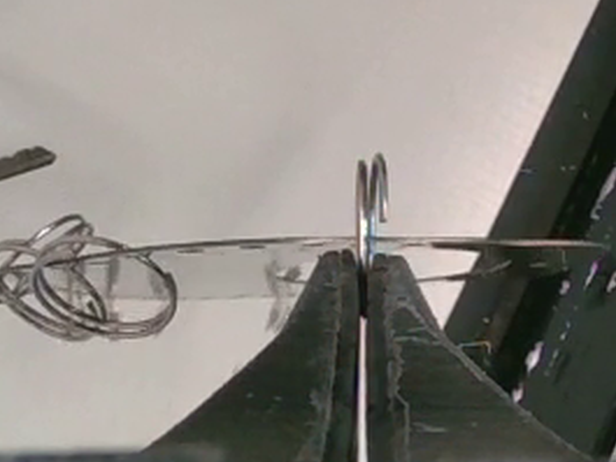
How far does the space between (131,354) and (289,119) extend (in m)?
0.104

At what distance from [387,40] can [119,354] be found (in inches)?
6.18

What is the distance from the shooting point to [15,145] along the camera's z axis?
36.4cm

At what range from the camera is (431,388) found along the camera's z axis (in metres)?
0.093

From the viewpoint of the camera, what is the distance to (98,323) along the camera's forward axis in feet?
1.181

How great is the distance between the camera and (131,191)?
0.370 meters

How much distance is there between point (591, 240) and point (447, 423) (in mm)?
331

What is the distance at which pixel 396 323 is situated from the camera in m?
0.112

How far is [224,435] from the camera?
8.3 cm

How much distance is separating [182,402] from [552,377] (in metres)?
0.142

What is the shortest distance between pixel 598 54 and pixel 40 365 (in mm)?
253

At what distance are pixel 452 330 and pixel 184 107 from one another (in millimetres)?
135

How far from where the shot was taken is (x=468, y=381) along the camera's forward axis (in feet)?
0.313

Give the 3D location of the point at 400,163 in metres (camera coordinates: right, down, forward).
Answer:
(0.037, -0.027, 0.390)

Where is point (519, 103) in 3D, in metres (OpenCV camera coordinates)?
(0.087, -0.053, 0.402)

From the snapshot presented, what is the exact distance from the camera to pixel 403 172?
1.280 ft

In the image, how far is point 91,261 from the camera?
1.188 feet

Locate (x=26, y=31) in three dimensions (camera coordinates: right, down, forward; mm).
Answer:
(-102, -74, 367)
